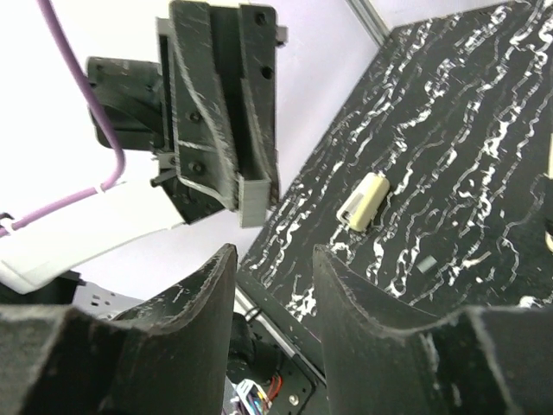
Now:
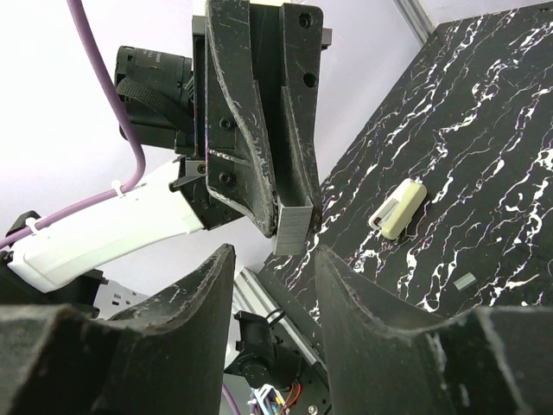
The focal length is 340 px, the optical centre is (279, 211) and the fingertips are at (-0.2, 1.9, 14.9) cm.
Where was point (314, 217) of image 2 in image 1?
[273, 191]
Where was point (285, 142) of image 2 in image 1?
[245, 128]
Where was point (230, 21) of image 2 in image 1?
[191, 21]
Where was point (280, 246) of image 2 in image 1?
[245, 220]
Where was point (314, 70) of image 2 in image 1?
[270, 63]
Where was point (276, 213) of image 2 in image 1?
[239, 189]
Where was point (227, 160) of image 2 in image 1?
[196, 149]
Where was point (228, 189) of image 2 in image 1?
[199, 177]
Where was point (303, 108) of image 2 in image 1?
[262, 98]
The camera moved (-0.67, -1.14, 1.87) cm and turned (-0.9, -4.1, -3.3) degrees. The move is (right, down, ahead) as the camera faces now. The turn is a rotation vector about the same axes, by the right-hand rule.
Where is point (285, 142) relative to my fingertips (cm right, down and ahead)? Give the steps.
Match in image 1: (245, 128)
Lens distortion: too large to triangulate
Depth ≈ 15.6 cm
Right of the camera = (x − centre x) × depth / focal length = (285 − 279) × 15.6 / 340 = 0.3 cm
Down from the camera = (y − centre y) × depth / focal length = (142 − 211) × 15.6 / 340 = -3.2 cm
From the fingertips = (right, down, depth) − fingertips = (0.3, -3.2, 15.6) − (-0.2, 1.9, 14.9) = (0.5, -5.1, 0.7) cm
Between the fingers? no
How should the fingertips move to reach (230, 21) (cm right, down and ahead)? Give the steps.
Match in image 1: (191, 21)
Lens distortion: small
Without the rotation = (191, 21) rotated by (0.9, 4.1, 3.3) degrees = (227, 13)
Parallax in y = 13 − 21 = -8 px, too small to triangulate
Depth ≈ 16.2 cm
Right of the camera ≈ -2.4 cm
Down from the camera ≈ -9.2 cm
From the fingertips = (right, down, depth) − fingertips = (-2.4, -9.2, 16.2) − (-0.2, 1.9, 14.9) = (-2.2, -11.1, 1.3) cm
Between the fingers? no
